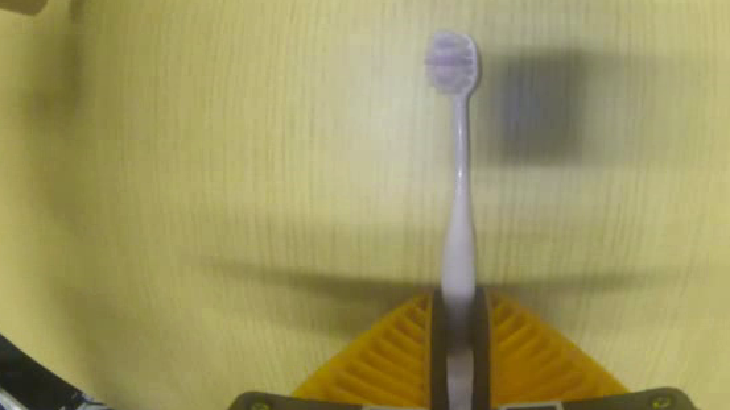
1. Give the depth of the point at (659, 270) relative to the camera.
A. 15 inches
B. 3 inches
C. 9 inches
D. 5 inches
D.
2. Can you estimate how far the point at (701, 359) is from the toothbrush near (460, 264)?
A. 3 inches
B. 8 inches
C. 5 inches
C.
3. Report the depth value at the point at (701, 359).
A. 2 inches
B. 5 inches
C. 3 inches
B.
